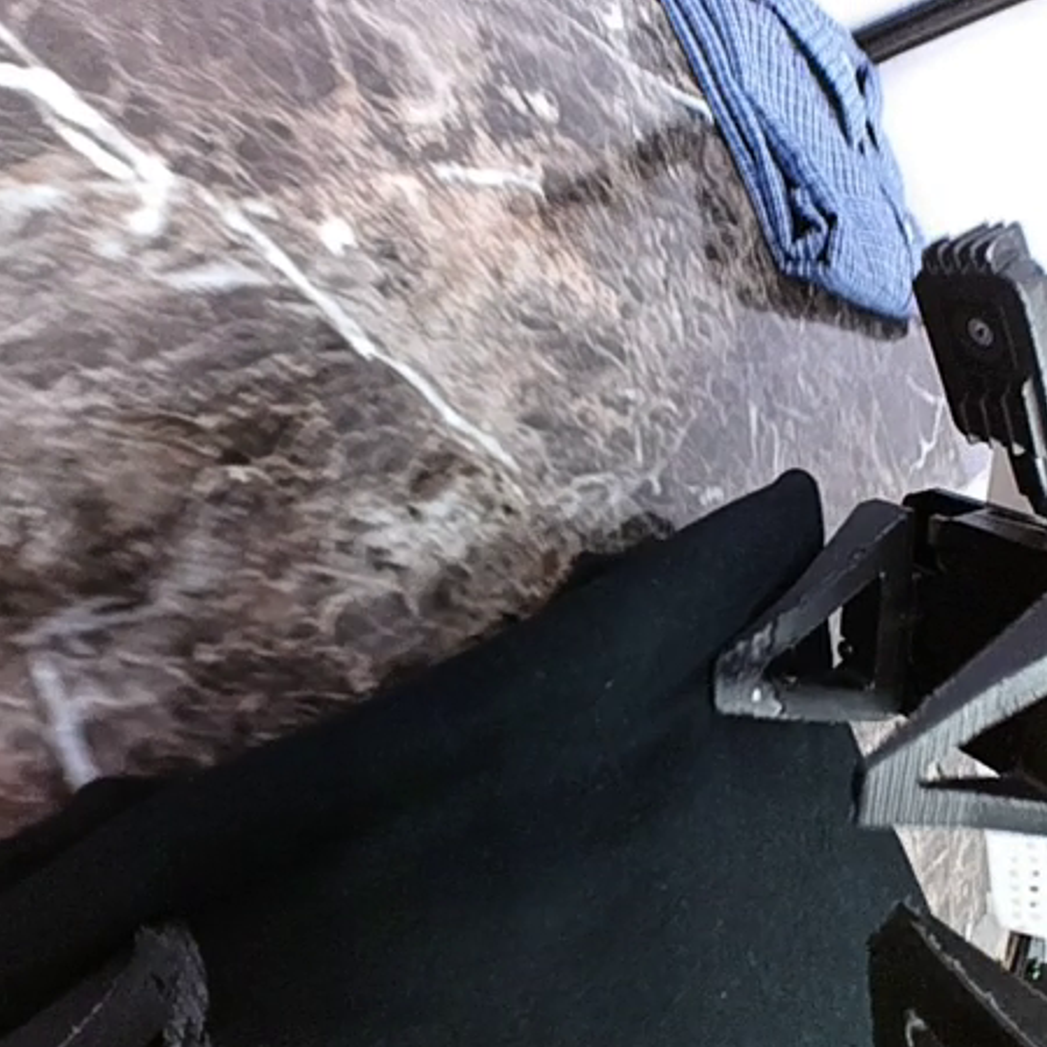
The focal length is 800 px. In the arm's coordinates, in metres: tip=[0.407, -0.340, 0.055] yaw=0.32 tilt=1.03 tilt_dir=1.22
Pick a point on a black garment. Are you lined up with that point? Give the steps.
Black garment: at (536, 878)
Spot straight below the gripper: (384, 936)
Offset right in the image ~ 0.036 m
Offset up in the image ~ 0.007 m
Image right, in the arm's axes = (cos(yaw), sin(yaw)) = (cos(0.32), sin(0.32)) = (0.949, 0.315)
Image up, in the arm's axes = (-sin(yaw), cos(yaw)) = (-0.315, 0.949)
Move = offset right * image right + offset up * image up = 0.036 * (0.949, 0.315) + 0.007 * (-0.315, 0.949) = (0.032, 0.018) m
Goal = tip + move = (0.407, -0.340) + (0.032, 0.018) = (0.439, -0.322) m
Distance to move = sqrt(0.032**2 + 0.018**2) = 0.037 m
Lined up (within 0.02 m)? 0.037 >= 0.02, so no
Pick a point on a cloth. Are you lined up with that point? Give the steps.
Cloth: at (789, 87)
Spot straight below the gripper: (384, 936)
Offset right in the image ~ 0.209 m
Offset up in the image ~ 0.353 m
Image right, in the arm's axes = (cos(yaw), sin(yaw)) = (cos(0.32), sin(0.32)) = (0.949, 0.315)
Image up, in the arm's axes = (-sin(yaw), cos(yaw)) = (-0.315, 0.949)
Move = offset right * image right + offset up * image up = 0.209 * (0.949, 0.315) + 0.353 * (-0.315, 0.949) = (0.087, 0.401) m
Goal = tip + move = (0.407, -0.340) + (0.087, 0.401) = (0.494, 0.061) m
Distance to move = sqrt(0.087**2 + 0.401**2) = 0.410 m
Lined up (within 0.02 m)? 0.410 >= 0.02, so no
